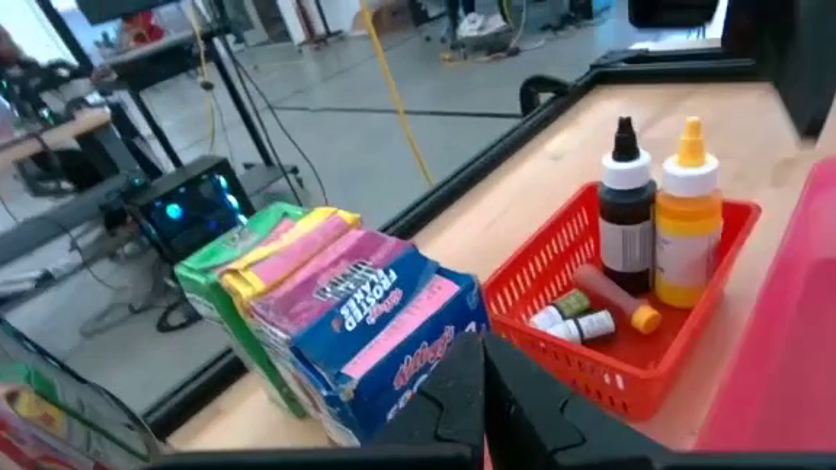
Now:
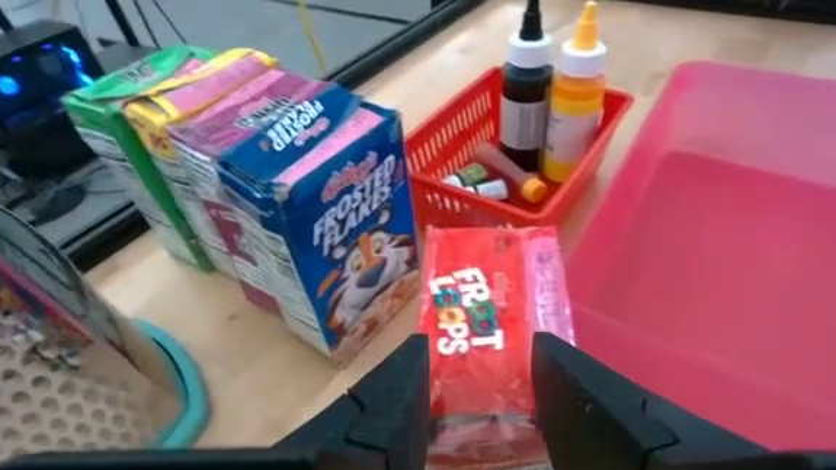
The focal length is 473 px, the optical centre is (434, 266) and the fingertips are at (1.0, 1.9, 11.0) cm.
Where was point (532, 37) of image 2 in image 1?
[627, 157]
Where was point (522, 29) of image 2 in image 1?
[615, 151]
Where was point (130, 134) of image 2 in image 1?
[226, 300]
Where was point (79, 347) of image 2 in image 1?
out of view
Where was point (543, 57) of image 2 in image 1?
[641, 177]
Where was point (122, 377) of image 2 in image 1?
out of view
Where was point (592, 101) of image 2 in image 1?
[706, 219]
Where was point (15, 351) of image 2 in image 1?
out of view
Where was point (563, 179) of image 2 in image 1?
[682, 305]
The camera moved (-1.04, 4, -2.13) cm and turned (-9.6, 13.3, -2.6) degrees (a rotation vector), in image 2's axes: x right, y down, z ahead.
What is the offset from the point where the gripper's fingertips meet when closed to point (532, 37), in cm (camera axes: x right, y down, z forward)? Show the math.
In image 1: (627, 157)
Lens distortion: small
Without the rotation = (627, 157) rotated by (9.6, -13.3, 2.6) degrees = (521, 86)
Parallax in y = 86 - 37 = 49 px
Pixels from centre = 86 - 266 = -180 px
Depth = (focal length · move down - pixels from centre · move ahead) / parallax = (473 · 4 - (-180) · (-2.13)) / 49 = (1892 - 383.4) / 49 = 1508.6 / 49 = 30.8 cm
Right of the camera ≈ 6.5 cm
Down from the camera ≈ -15.1 cm
From the fingertips = (right, down, depth) - fingertips = (6.5, -15.1, 30.8) - (1.0, 1.9, 11.0) = (5.5, -17.0, 19.8) cm
Would closing now pinch that exact spot? no
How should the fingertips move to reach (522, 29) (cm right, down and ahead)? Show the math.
In image 1: (615, 151)
Lens distortion: small
Without the rotation = (615, 151) rotated by (9.6, -13.3, 2.6) degrees = (510, 78)
Parallax in y = 78 - 29 = 49 px
Pixels from centre = 78 - 266 = -188 px
Depth = (focal length · move down - pixels from centre · move ahead) / parallax = (473 · 4 - (-188) · (-2.13)) / 49 = (1892 - 400.44) / 49 = 1491.56 / 49 = 30.4 cm
Right of the camera = (x - centre x) · depth / focal length = (522 - 434) · 30.4 / 473 = 5.7 cm
Down from the camera = (y - centre y) · depth / focal length = (29 - 266) · 30.4 / 473 = -15.2 cm
From the fingertips = (right, down, depth) - fingertips = (5.7, -15.2, 30.4) - (1.0, 1.9, 11.0) = (4.7, -17.1, 19.4) cm
Would closing now pinch that exact spot? no
